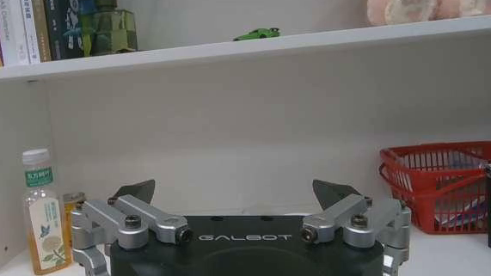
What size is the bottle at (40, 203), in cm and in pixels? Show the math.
Actual size ≈ 20.4 cm
Edges: (31, 151), (53, 271)
Apparent size = √((53 - 31)² + (271 - 151)²) = 122 px
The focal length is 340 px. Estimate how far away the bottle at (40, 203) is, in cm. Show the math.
Distance = focal length × actual size / apparent size = 340 × 20.4 / 122 = 56.9 cm
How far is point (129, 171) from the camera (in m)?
0.770
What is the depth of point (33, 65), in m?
0.514
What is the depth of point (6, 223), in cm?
61.5
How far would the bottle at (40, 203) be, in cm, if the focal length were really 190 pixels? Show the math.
Distance = focal length × actual size / apparent size = 190 × 20.4 / 122 = 31.8 cm
